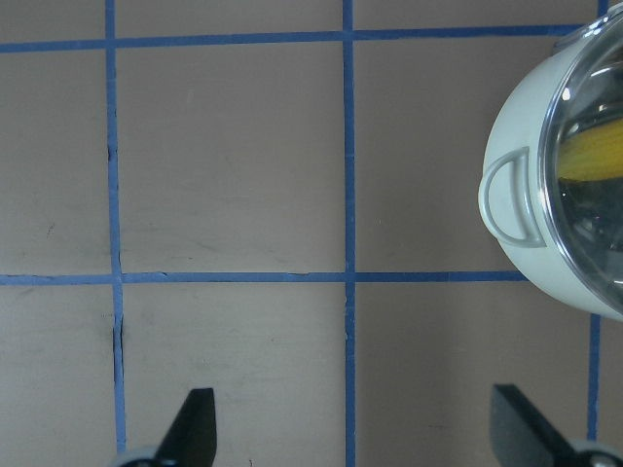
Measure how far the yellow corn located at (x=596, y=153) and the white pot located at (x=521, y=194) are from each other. Approximately 0.082 m
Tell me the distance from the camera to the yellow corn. Approximately 0.349 m
